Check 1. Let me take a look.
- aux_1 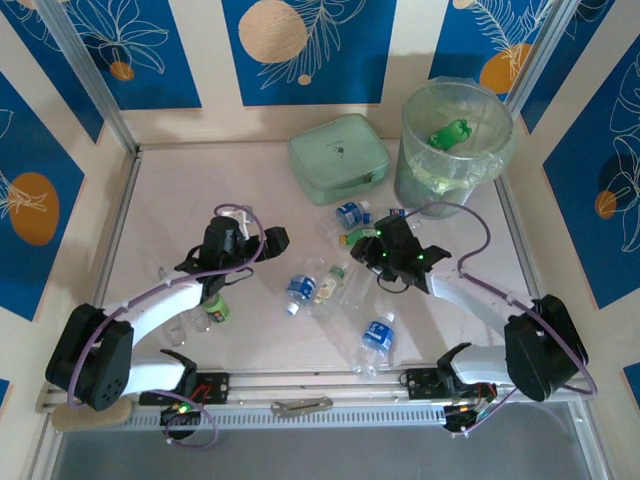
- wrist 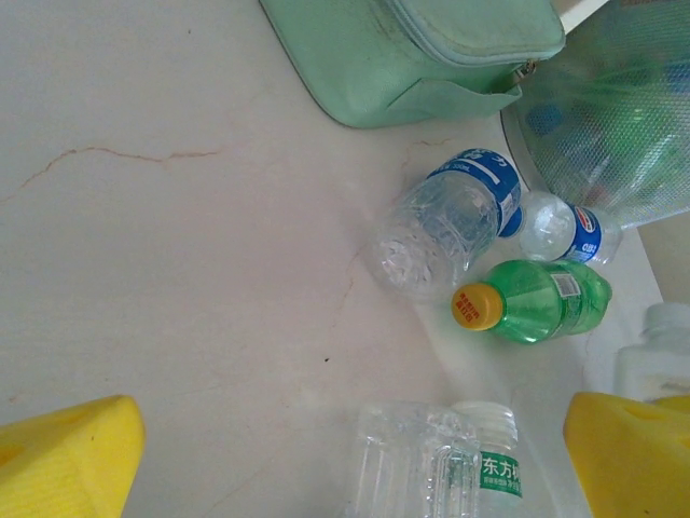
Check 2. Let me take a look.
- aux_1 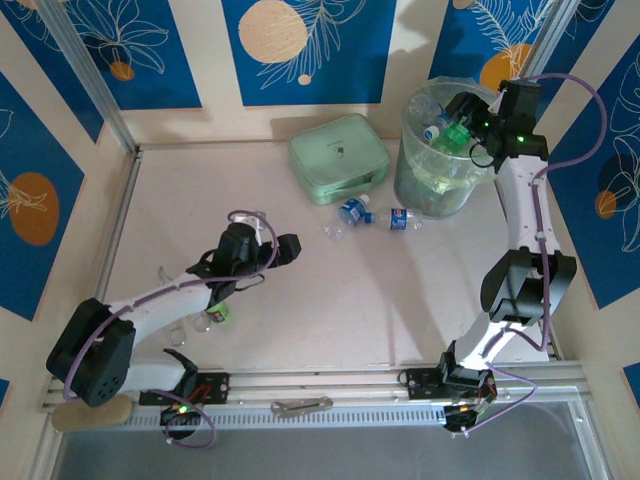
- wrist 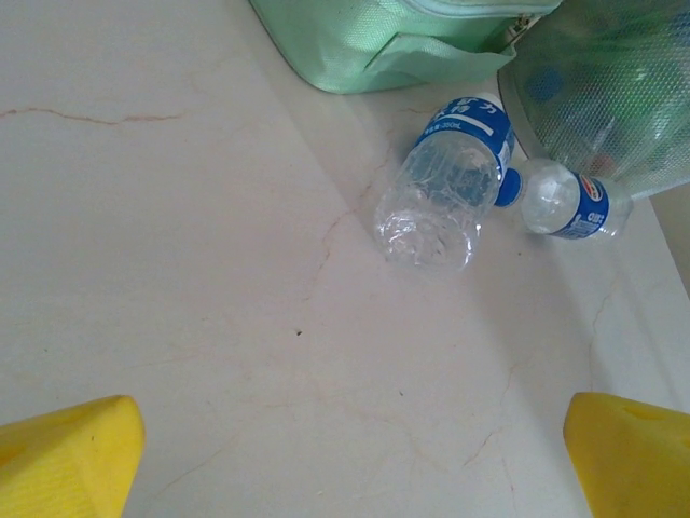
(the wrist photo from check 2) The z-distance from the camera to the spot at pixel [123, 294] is eighteen centimetres.
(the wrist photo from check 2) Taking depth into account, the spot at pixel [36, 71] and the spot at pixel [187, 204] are eight centimetres apart.
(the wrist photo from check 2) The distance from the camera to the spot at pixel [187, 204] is twenty centimetres.
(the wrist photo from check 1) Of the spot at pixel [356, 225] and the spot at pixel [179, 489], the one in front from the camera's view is the spot at pixel [179, 489].
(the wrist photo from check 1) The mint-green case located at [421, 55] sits twenty-four centimetres from the camera.
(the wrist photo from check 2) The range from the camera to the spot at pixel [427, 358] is twenty-six centimetres.
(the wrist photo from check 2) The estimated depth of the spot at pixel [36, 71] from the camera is nineteen centimetres.
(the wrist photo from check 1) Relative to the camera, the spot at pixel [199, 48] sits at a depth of twenty-five centimetres.
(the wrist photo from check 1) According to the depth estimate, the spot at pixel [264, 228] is twenty-four centimetres from the camera.
